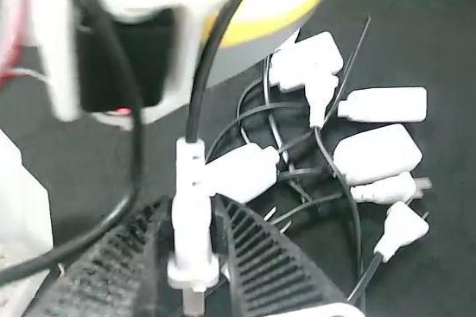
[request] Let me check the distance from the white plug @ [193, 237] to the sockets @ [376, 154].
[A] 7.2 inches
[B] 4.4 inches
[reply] [A]
